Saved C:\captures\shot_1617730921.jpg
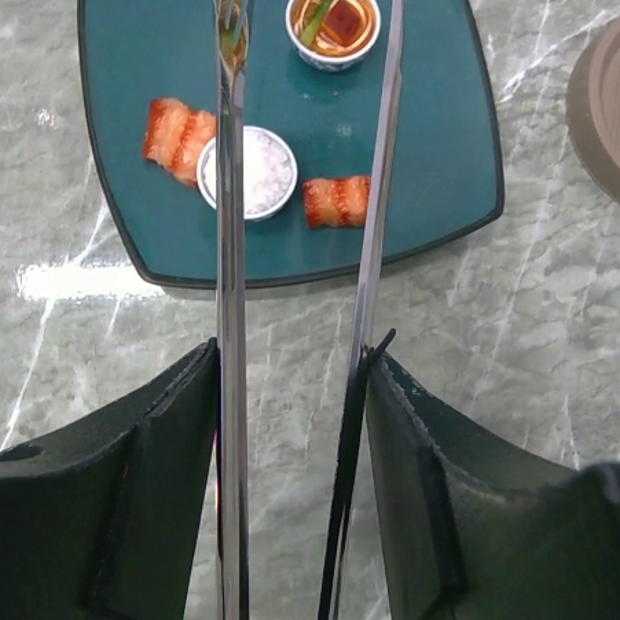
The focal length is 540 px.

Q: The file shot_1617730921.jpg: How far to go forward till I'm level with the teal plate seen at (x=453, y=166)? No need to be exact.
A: 13 cm.
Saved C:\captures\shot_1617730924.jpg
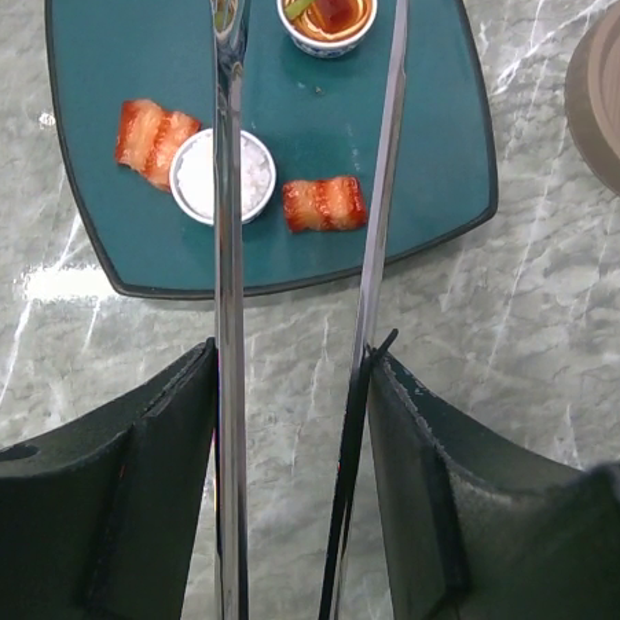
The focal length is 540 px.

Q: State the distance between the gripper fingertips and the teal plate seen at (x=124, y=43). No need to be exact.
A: 18 cm.
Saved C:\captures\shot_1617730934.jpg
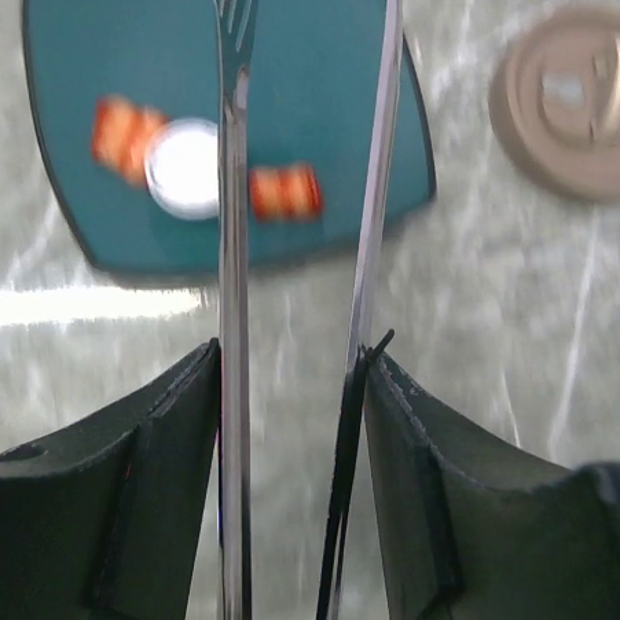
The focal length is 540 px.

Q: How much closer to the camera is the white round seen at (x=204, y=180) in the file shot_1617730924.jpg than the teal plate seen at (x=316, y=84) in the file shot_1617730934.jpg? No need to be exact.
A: 6 cm.
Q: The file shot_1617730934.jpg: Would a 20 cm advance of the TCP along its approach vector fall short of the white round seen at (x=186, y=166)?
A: No.
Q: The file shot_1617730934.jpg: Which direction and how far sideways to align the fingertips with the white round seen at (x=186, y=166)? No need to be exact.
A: 5 cm to the left.
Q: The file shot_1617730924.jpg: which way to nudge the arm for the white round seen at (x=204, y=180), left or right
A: Left.
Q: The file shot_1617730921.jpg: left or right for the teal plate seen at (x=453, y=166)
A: Right.
